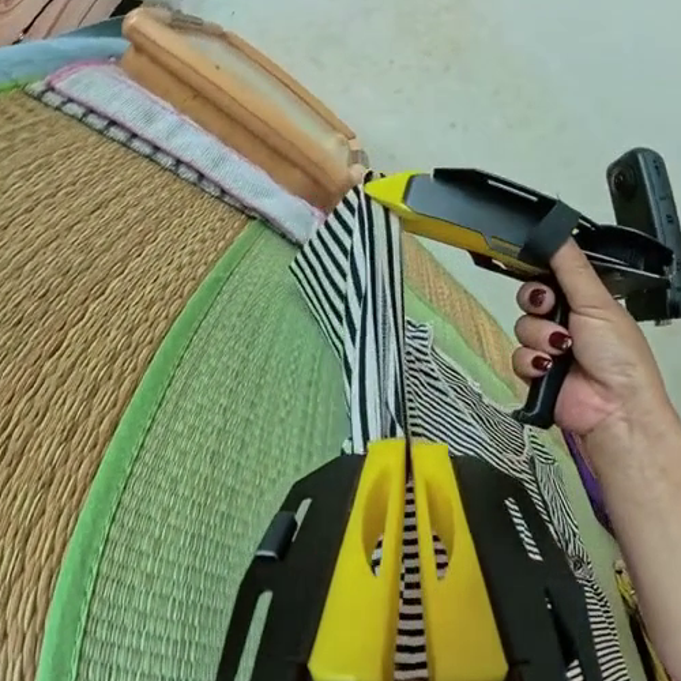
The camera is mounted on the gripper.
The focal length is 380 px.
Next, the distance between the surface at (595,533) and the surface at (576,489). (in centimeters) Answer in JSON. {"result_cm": 14.0}
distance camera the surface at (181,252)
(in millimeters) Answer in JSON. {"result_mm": 335}
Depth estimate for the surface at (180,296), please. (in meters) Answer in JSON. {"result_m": 0.301}
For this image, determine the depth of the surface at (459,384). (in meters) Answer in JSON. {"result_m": 0.610}
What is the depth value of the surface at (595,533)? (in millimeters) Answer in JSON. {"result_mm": 799}
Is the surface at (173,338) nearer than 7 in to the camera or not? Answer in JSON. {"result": false}
